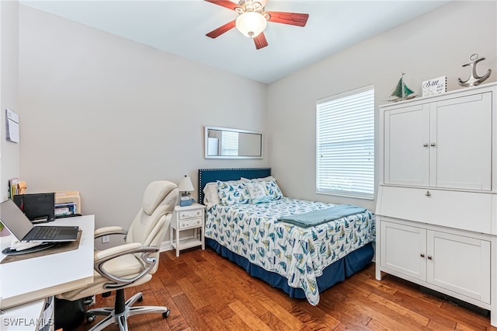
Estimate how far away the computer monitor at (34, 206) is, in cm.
178.8
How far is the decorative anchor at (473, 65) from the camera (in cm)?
188.7
